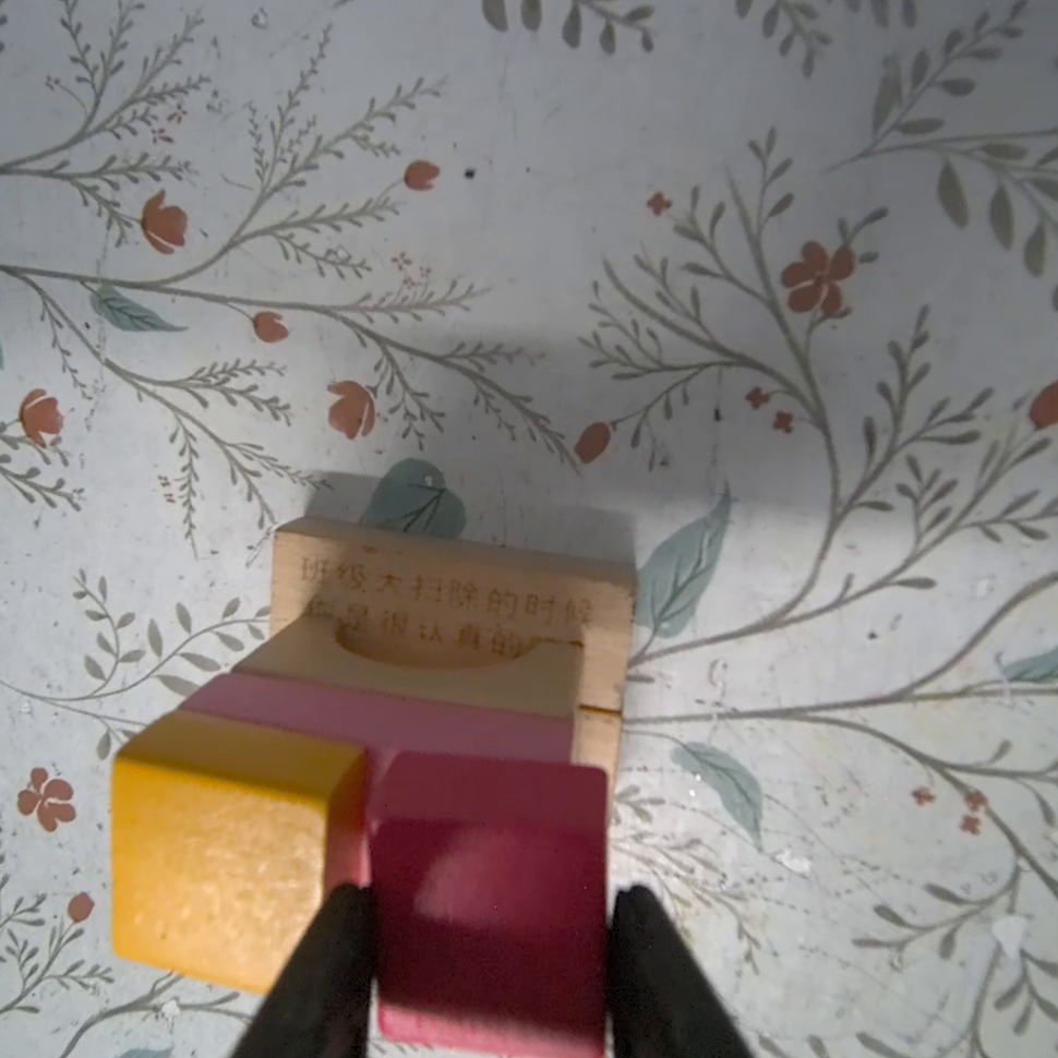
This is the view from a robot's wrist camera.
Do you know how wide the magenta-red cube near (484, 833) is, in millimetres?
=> Roughly 27 millimetres
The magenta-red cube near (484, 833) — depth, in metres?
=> Roughly 0.086 metres
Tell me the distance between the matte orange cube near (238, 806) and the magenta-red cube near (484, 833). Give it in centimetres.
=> Roughly 3.3 centimetres
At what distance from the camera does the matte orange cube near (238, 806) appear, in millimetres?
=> Roughly 94 millimetres
